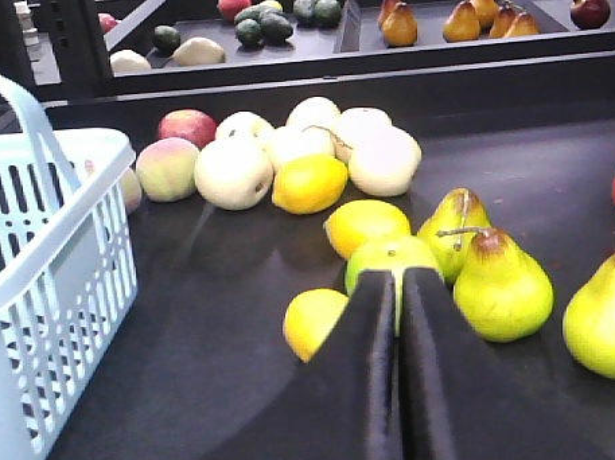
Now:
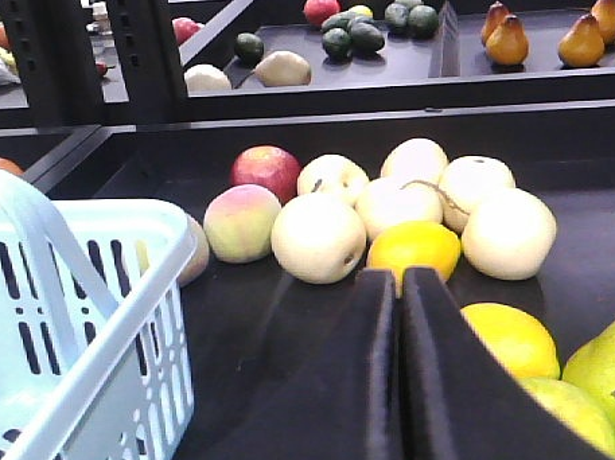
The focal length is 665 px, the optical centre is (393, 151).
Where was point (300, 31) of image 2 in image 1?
[215, 25]
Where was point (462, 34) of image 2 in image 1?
[363, 23]
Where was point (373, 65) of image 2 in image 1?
[283, 50]
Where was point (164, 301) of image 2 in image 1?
[112, 195]
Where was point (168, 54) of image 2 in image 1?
[95, 38]
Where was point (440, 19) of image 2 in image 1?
[343, 10]
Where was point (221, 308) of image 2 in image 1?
[154, 232]
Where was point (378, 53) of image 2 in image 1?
[287, 40]
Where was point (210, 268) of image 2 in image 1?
[143, 205]
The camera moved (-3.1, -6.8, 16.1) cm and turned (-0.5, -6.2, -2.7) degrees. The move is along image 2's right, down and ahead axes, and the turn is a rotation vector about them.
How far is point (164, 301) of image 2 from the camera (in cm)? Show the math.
Same point in image 1: (112, 195)
Lens distortion: small
Corrected for the turn = (112, 195) rotated by (0.5, 6.2, 2.7) degrees = (192, 176)
Disparity in y = 176 − 301 = -125 px
Pixels from centre = 176 − 151 = 25 px
Depth = (focal length × move down − pixels from centre × move ahead) ÷ disparity = (665 × (-6.8) − 25 × 16.1) ÷ (-125) = (-4522 − 402.5) ÷ (-125) = -4924.5 ÷ (-125) = 39.4 cm
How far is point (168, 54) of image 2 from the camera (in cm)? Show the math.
Same point in image 1: (95, 38)
Lens distortion: small
Corrected for the turn = (95, 38) rotated by (0.5, 6.2, 2.7) degrees = (183, 25)
Disparity in y = 25 − 54 = -29 px
Pixels from centre = 25 − 151 = -126 px
Depth = (focal length × move down − pixels from centre × move ahead) ÷ disparity = (665 × (-6.8) − (-126) × 16.1) ÷ (-29) = (-4522 − (-2028.6)) ÷ (-29) = -2493.4 ÷ (-29) = 86.0 cm
